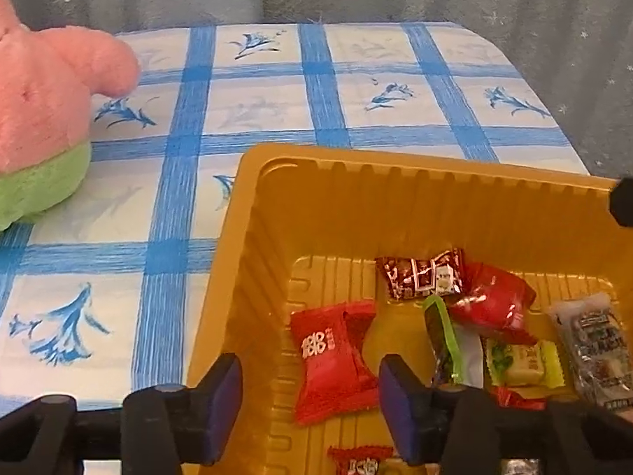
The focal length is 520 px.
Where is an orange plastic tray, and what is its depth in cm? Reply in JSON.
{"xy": [248, 243], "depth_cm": 25.2}
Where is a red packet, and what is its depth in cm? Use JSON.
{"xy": [332, 359], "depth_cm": 25.0}
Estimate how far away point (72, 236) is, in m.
0.332
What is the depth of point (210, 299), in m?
0.226
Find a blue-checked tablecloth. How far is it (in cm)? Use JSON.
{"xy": [45, 327], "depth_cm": 28.4}
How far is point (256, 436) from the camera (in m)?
0.237
